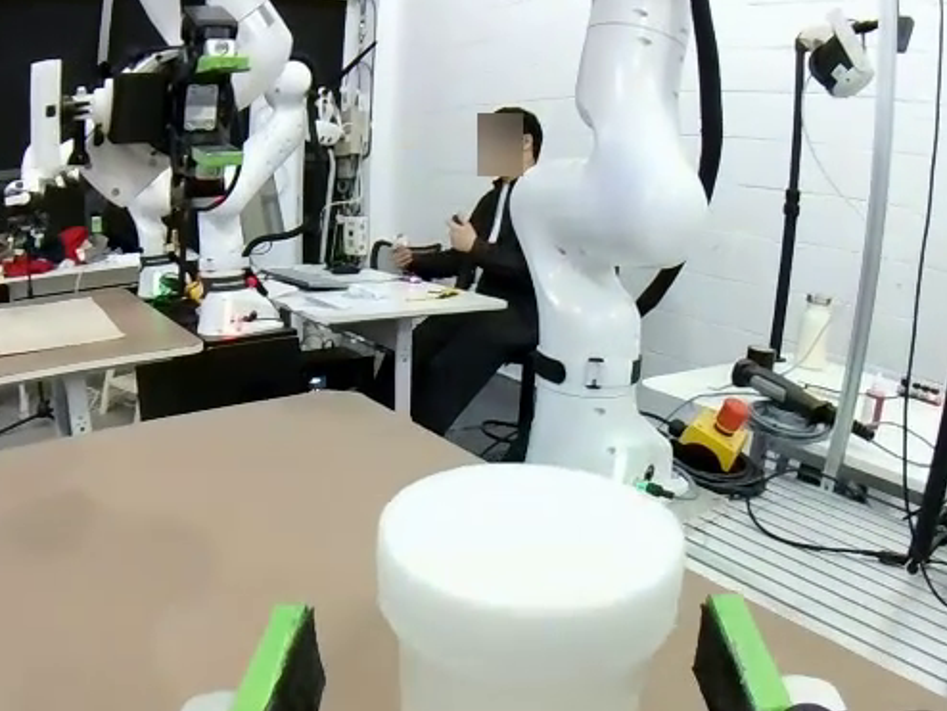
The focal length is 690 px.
Q1. Is the cap small enough across to fit a 2.3 cm opening? (yes/no)
A1. no

